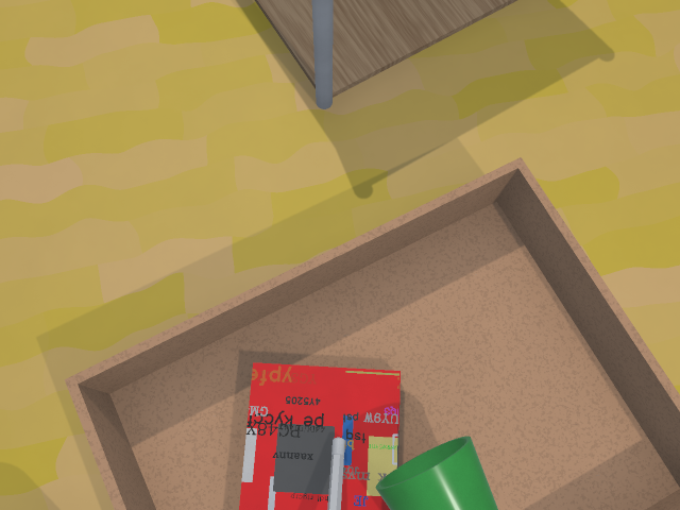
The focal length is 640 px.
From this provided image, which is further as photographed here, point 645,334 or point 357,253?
point 645,334

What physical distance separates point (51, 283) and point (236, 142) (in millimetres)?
212

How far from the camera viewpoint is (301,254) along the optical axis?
0.581 meters

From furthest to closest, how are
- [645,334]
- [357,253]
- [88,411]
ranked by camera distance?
1. [645,334]
2. [357,253]
3. [88,411]

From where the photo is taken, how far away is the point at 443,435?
1.741ft

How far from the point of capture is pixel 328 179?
605 millimetres

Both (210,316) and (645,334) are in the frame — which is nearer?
(210,316)

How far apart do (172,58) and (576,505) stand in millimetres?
554

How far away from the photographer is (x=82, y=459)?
524mm

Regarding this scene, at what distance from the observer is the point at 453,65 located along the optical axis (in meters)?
0.646

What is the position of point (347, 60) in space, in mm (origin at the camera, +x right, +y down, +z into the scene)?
(8, -195, 636)

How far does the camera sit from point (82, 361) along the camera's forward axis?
1.799 feet

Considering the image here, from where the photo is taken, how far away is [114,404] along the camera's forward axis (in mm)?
535

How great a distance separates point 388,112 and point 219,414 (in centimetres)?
32.7

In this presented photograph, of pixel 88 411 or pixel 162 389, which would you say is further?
pixel 162 389

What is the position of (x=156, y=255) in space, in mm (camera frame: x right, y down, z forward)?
(-167, 0, 579)

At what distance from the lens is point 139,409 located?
21.01 inches

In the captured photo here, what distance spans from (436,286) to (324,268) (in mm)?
115

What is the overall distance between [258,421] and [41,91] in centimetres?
39.2

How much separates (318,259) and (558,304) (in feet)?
0.740

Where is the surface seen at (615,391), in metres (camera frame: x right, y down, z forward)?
(0.236, 0.117, 0.544)

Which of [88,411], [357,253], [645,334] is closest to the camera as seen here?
[88,411]

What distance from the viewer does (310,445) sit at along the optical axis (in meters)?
0.504
